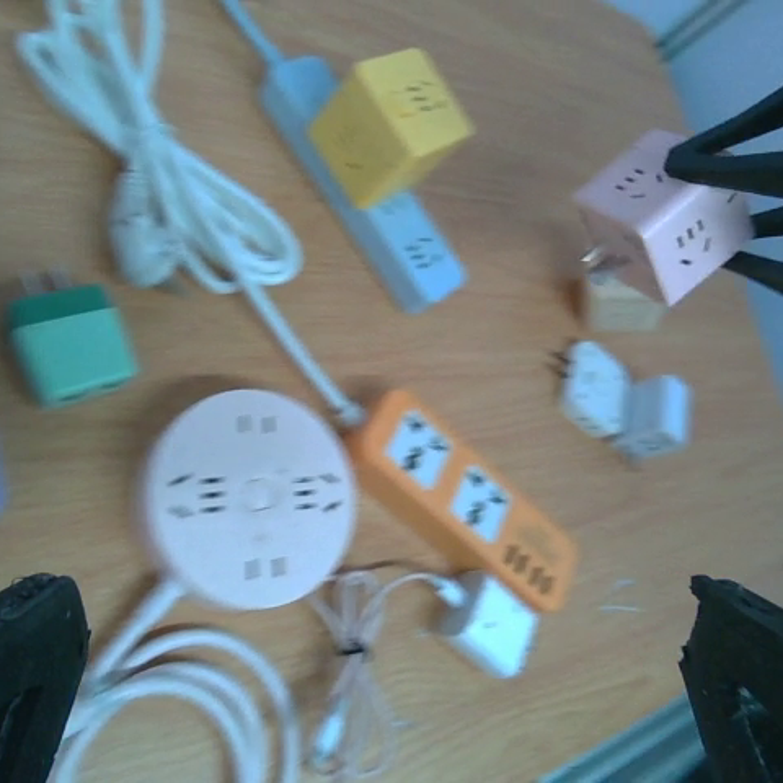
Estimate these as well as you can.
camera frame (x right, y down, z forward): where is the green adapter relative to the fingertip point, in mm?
(-128, -51, 172)

